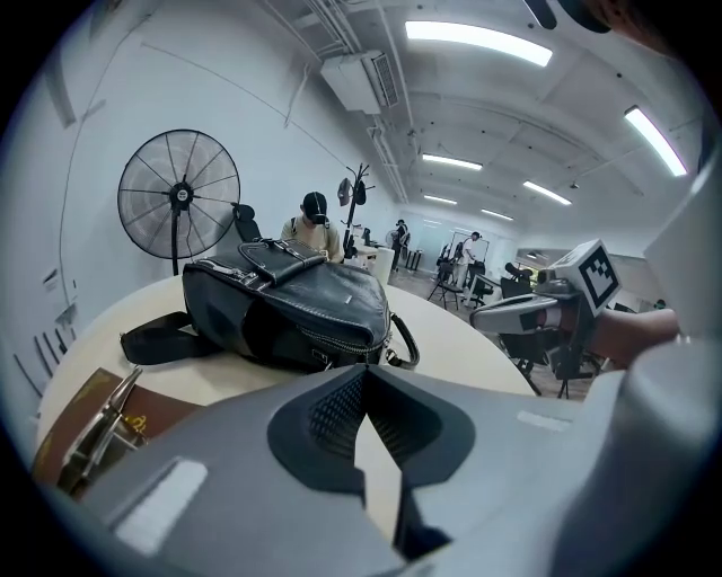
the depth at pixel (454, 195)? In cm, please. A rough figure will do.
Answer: 457 cm from the camera.
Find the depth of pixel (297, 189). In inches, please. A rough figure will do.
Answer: Approximately 74 in.
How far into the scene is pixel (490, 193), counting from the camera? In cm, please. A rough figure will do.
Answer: Its depth is about 374 cm.
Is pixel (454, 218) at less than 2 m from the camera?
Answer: no
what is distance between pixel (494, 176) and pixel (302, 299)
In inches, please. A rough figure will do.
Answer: 198 in or so.
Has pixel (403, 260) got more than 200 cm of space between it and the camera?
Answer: yes
